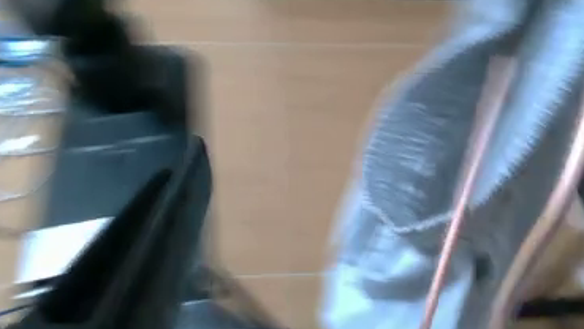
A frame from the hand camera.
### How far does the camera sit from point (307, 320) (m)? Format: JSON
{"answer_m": 1.13}

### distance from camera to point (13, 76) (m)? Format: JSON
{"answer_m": 1.59}

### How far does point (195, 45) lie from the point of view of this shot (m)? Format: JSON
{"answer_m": 1.70}

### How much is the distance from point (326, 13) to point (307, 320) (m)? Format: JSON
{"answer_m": 1.06}

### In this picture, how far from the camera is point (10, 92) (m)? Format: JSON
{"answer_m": 1.55}

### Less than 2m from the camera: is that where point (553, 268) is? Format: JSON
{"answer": true}

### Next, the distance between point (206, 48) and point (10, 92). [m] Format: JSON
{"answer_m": 0.56}

